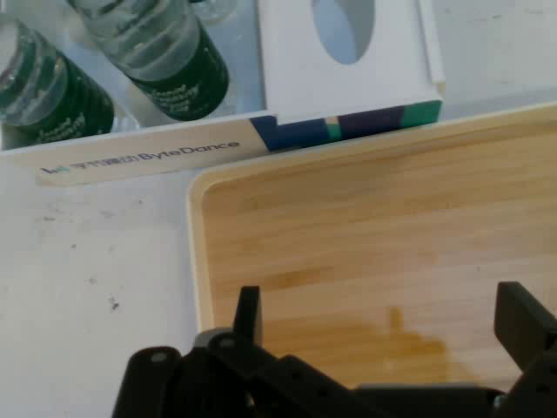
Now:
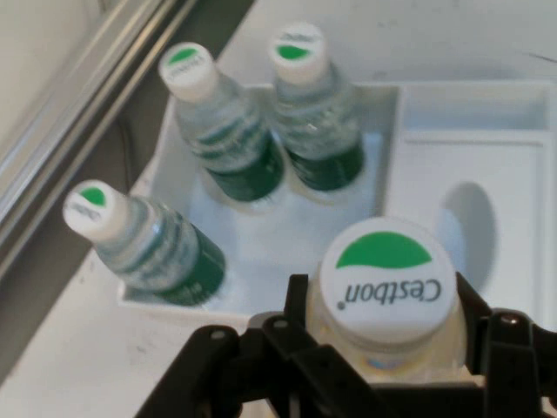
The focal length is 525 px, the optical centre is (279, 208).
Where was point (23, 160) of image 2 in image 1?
out of view
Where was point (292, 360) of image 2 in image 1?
on the gripper
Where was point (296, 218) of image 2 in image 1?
hidden
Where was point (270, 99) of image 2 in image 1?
out of view
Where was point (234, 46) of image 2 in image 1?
out of view
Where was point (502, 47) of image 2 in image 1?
out of view
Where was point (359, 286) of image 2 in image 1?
out of view
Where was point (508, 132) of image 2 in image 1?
out of view
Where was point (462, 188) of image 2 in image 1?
out of view
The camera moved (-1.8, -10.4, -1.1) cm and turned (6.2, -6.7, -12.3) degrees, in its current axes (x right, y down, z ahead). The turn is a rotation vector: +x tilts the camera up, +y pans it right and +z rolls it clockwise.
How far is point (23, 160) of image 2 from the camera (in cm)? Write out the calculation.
In image 1: out of view, so can't triangulate
Depth by eye ≈ 58.8 cm
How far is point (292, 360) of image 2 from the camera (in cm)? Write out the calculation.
In image 1: it moves with the camera, so can't triangulate
Depth by eye ≈ 11.3 cm
